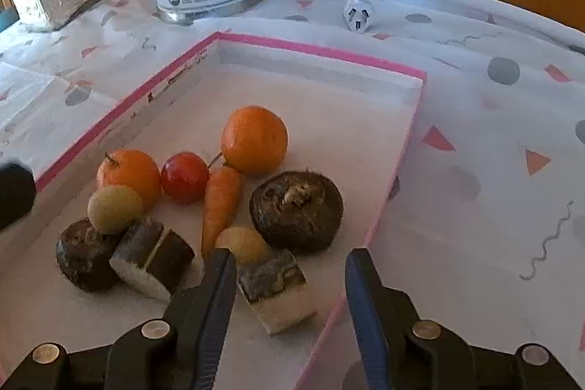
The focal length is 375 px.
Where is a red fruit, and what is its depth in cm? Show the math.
Position in the image: (185, 178)
Edge pixels: (185, 150), (185, 205)
Size in the image = 205 - 150 = 55 px
True size ≈ 3.1 cm
Distance from the camera = focal length · true size / size in the image = 375 · 3.1 / 55 = 21.1 cm
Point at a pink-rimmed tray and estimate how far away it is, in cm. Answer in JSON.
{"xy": [328, 62], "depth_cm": 28.2}
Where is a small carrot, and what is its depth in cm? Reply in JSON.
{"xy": [221, 201], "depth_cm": 19.2}
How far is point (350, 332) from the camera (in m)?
0.157
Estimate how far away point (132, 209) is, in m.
0.170
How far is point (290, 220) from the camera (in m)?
0.173
